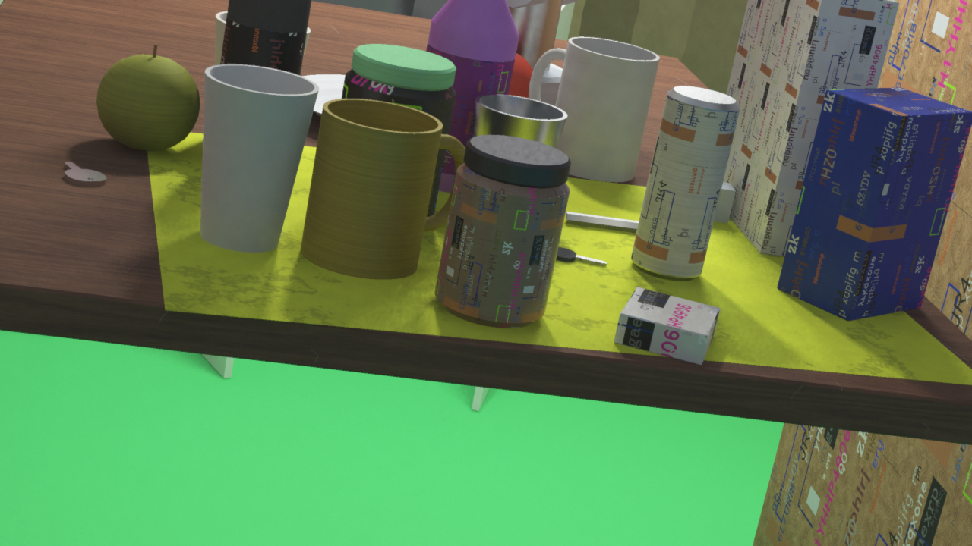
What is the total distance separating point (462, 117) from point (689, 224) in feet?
0.704

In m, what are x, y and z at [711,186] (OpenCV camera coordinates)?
(0.160, -0.062, 1.247)

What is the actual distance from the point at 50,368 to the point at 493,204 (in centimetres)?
202.8

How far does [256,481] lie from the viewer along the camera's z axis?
2.699 metres

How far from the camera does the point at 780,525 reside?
2.291 m

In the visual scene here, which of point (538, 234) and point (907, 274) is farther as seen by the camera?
point (907, 274)

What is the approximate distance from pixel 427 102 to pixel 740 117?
0.353 meters

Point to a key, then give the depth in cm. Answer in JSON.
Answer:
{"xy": [83, 176], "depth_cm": 123.7}

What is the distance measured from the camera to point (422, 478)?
2.817 m

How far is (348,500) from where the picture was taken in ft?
8.842

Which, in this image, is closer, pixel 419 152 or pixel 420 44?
pixel 419 152

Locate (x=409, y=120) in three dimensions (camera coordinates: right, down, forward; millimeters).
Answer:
(-52, -104, 1191)

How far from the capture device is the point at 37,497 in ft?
8.273

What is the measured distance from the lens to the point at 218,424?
286.9cm

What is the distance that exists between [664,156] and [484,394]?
194.0 centimetres

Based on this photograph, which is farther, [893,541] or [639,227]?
[893,541]

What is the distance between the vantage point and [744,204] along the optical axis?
1.428 metres

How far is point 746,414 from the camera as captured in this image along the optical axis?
1.118 metres
